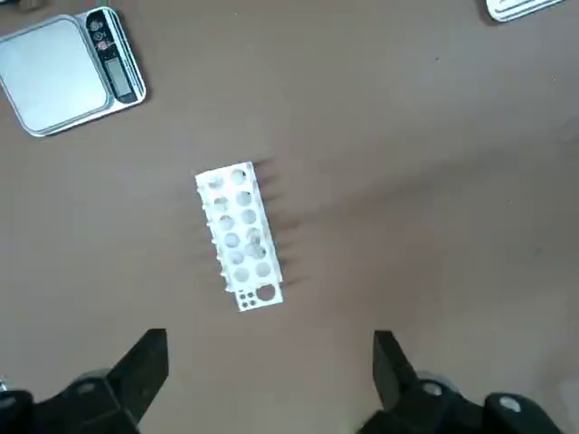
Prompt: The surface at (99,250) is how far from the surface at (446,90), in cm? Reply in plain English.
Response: Measured in 3D, the distance from the surface at (446,90) to the surface at (99,250) is 66.7 cm.

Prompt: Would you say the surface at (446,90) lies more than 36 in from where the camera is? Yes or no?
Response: No.

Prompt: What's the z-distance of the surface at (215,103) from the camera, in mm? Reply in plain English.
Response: From where the picture was taken, the surface at (215,103) is about 586 mm away.

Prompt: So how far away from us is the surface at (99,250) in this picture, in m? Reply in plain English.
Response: The depth of the surface at (99,250) is 0.625 m.

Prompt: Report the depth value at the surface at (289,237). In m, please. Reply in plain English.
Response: The camera sees the surface at (289,237) at a depth of 0.633 m.

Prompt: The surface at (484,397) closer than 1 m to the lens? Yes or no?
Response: Yes.

